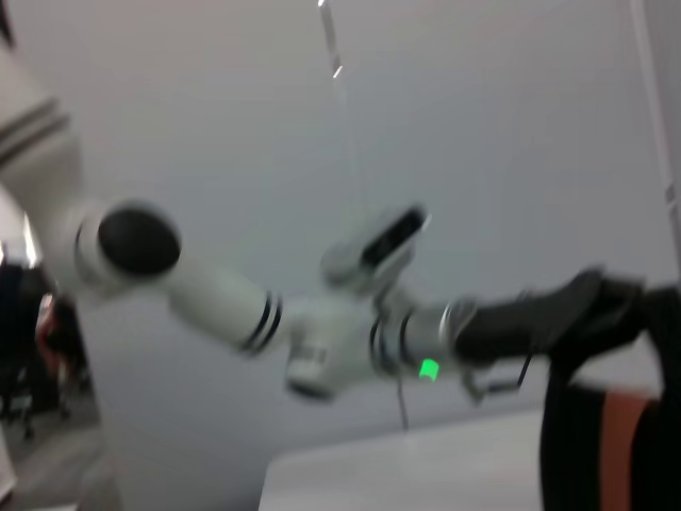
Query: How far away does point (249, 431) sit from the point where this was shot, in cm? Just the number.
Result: 87.2
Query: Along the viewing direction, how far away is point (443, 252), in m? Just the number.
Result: 0.835
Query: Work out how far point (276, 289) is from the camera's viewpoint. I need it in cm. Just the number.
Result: 83.6
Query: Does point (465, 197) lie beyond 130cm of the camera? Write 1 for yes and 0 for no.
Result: 0
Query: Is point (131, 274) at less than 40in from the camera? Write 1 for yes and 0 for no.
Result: 1
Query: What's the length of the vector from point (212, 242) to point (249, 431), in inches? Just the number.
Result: 10.3
